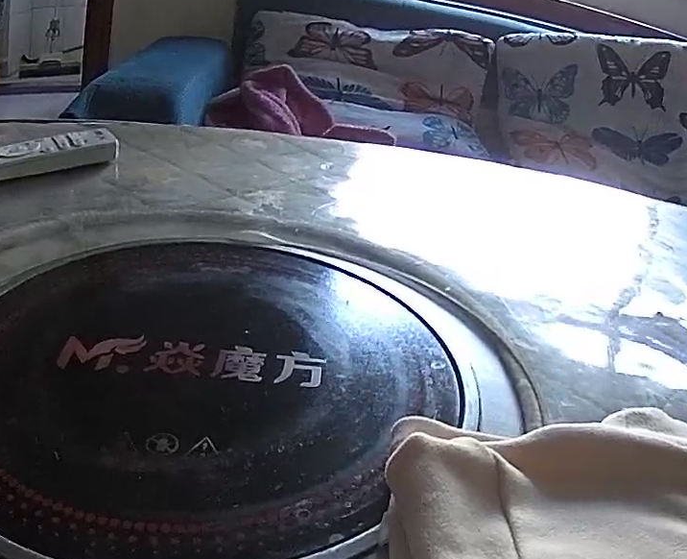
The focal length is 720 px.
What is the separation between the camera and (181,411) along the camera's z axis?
0.846 ft

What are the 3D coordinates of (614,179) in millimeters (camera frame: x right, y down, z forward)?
(693, -288, 1774)

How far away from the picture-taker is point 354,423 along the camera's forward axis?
0.26 metres

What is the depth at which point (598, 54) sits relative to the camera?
1743 mm

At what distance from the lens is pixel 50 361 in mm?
278

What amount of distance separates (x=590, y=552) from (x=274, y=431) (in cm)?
12.1

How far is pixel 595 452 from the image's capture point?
0.22 meters

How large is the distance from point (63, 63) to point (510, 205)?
4023 millimetres

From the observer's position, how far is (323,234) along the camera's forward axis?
417 millimetres

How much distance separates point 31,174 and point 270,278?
0.705 feet

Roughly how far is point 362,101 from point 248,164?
125.1 centimetres

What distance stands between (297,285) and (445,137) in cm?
133.4

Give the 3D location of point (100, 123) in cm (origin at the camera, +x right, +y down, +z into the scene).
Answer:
(-20.9, -14.2, 58.1)

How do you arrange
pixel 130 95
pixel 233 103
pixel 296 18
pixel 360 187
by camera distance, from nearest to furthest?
pixel 360 187 < pixel 130 95 < pixel 233 103 < pixel 296 18

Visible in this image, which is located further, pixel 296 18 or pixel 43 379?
pixel 296 18

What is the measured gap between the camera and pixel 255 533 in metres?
0.21

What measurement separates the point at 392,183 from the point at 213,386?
272mm

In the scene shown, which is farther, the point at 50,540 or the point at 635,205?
the point at 635,205

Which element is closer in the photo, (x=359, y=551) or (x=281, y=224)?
(x=359, y=551)

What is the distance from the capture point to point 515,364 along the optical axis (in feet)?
1.02

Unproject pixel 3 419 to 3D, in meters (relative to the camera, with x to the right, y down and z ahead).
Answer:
(-0.129, 0.044, 0.243)

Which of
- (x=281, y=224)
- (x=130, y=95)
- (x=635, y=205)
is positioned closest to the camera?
(x=281, y=224)

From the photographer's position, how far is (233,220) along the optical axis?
418 millimetres
